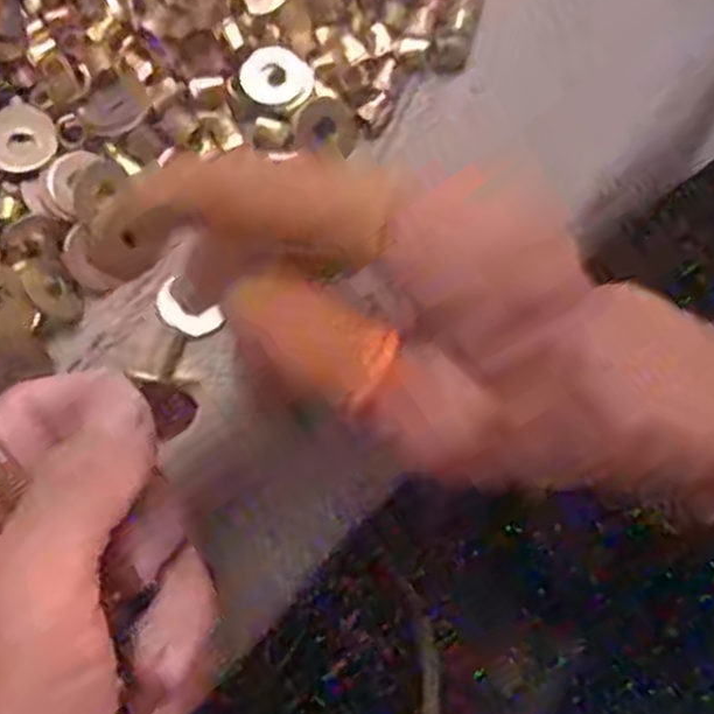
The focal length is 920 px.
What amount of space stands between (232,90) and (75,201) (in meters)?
0.063

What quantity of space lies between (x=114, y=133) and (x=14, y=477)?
137mm

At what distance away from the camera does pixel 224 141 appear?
289 millimetres

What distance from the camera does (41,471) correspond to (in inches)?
7.48

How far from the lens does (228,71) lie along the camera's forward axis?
29.4cm

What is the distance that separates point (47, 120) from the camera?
0.903 ft

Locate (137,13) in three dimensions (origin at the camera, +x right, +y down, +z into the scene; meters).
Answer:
(-0.074, -0.113, 0.302)

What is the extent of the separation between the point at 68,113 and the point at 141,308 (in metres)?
0.067

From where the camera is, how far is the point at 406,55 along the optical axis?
0.307 m

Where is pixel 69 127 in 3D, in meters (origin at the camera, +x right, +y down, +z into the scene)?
(-0.090, -0.071, 0.279)

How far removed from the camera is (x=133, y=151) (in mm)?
281

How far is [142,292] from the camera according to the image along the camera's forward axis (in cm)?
27.3

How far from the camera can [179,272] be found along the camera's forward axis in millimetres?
276

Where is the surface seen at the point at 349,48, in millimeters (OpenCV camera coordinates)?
(-5, -100, 308)

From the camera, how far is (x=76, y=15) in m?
0.296

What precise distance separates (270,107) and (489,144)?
73mm
